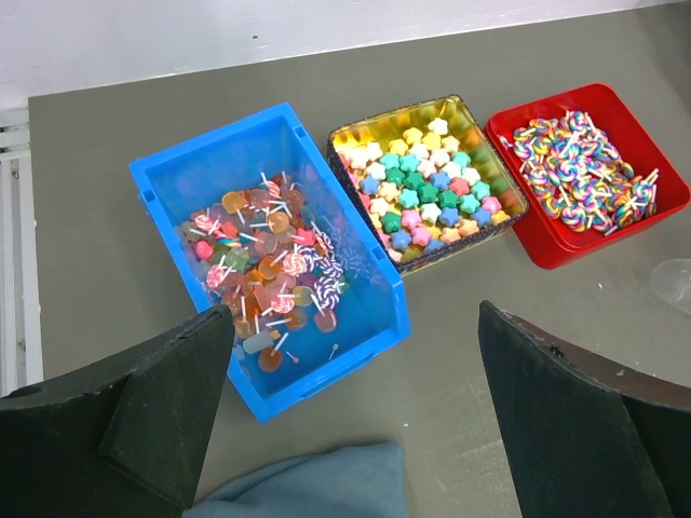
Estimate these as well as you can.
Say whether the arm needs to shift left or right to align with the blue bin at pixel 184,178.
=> Left!
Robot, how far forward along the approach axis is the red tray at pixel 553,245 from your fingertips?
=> Around 219 mm to go.
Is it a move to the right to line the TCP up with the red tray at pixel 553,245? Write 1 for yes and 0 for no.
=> 1
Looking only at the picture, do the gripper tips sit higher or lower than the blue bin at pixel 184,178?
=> The gripper tips are lower in the picture.
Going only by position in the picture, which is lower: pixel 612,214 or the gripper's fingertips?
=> The gripper's fingertips are lower in the picture.
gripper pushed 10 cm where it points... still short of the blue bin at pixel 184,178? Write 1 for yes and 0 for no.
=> 1
